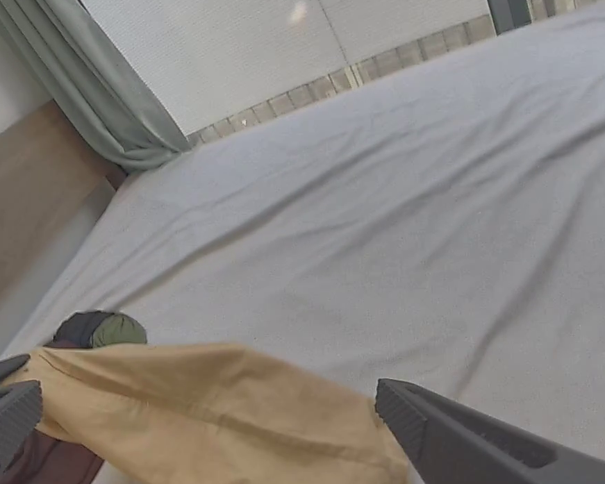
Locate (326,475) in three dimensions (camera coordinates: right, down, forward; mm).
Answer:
(31, 209, 303)

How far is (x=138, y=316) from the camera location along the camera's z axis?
682 mm

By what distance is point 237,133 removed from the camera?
1.28m

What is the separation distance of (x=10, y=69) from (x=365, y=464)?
5.276ft

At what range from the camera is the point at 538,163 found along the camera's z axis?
56.1cm

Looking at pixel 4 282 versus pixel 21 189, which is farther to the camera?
pixel 21 189

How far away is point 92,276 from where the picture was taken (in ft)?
2.91

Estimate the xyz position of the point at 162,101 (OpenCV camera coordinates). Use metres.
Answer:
(-0.560, -0.577, 1.324)

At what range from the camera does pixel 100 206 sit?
1283 millimetres

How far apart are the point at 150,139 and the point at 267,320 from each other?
1075mm

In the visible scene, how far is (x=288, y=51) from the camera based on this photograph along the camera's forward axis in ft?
3.96

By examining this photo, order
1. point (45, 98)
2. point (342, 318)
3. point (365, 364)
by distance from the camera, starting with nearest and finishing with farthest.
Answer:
point (365, 364) < point (342, 318) < point (45, 98)

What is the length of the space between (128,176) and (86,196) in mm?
237

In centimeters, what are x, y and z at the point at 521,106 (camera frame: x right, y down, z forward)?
(47.0, -26.3, 68.9)

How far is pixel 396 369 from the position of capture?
0.42m

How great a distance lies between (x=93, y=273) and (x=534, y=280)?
0.99 metres

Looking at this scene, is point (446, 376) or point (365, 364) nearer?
point (446, 376)

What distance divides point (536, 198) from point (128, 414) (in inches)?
24.05

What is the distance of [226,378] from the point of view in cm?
35.9

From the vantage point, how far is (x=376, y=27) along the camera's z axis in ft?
3.75

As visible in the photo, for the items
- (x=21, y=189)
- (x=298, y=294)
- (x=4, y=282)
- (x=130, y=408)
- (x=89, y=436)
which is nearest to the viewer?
(x=89, y=436)

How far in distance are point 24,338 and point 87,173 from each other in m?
0.72

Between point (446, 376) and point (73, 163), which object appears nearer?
point (446, 376)
